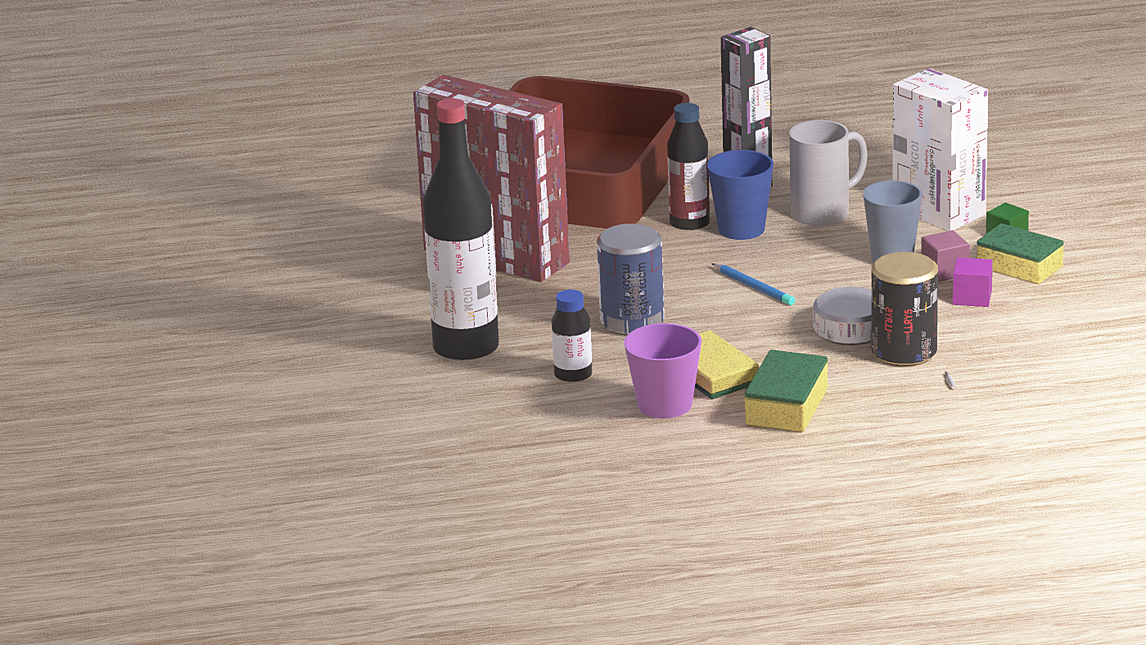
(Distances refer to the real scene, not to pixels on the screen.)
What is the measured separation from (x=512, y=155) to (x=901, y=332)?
516 mm

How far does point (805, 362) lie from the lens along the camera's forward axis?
360.8 centimetres

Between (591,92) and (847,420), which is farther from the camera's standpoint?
(591,92)

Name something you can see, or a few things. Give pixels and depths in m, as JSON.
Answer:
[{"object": "box", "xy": [746, 91], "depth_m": 4.010}]

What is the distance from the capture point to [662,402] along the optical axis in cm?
357.9

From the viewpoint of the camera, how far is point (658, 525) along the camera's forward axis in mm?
3397

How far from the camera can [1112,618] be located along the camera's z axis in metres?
3.208

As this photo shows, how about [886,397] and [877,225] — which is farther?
[877,225]

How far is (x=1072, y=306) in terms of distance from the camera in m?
3.783

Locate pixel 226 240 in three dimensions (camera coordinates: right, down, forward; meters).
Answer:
(-0.425, -0.101, 4.027)

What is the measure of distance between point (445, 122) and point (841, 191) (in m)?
0.596

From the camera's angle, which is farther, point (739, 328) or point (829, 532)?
point (739, 328)

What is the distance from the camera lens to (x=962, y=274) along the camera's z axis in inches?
148.72

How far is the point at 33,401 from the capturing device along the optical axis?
368.5cm

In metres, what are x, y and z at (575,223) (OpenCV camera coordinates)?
(0.002, -0.121, 4.024)

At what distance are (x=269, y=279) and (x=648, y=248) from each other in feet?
1.625

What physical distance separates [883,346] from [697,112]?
437mm

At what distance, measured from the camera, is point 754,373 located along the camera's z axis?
3642 millimetres
